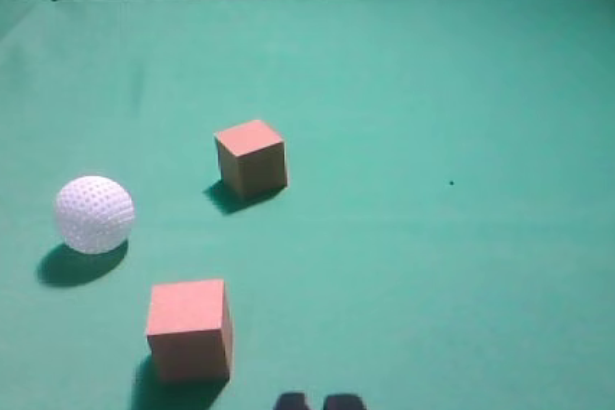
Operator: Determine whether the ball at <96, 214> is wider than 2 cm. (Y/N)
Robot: Y
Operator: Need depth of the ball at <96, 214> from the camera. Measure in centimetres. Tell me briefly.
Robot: The distance between the lens and the ball at <96, 214> is 34.8 cm.
